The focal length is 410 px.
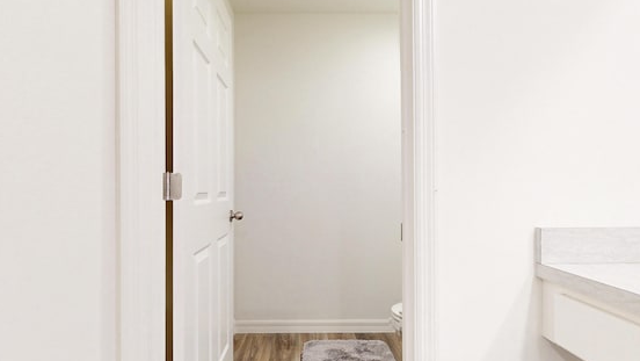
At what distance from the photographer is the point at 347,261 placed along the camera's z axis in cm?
294

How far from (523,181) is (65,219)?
3.54 ft

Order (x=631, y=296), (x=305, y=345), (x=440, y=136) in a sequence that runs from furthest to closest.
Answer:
(x=305, y=345) > (x=440, y=136) > (x=631, y=296)

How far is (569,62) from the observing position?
113 cm

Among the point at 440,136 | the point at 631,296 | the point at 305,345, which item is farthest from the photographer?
the point at 305,345

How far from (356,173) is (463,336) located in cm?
192

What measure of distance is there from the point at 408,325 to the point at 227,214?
3.73 ft

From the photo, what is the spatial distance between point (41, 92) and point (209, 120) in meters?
0.97

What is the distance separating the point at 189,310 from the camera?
4.48ft

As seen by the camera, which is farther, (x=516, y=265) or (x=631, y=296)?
(x=516, y=265)

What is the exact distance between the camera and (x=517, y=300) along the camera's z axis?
1108mm

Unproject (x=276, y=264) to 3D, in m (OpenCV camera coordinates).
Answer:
(-0.31, 0.60, 2.94)

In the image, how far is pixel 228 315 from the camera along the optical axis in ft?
6.73

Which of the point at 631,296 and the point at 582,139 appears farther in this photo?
the point at 582,139

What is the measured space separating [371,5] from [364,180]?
3.95 ft

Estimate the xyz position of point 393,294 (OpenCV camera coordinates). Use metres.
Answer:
(0.52, 0.81, 2.95)

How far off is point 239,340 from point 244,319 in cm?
17

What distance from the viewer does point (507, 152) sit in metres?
1.11

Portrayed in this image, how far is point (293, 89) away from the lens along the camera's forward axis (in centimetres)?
296

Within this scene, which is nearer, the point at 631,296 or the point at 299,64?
the point at 631,296

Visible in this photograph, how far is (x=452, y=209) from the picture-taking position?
43.3 inches

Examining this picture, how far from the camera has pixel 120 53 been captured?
3.10 ft

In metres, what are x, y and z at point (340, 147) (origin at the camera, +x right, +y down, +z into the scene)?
(0.14, -0.23, 2.95)
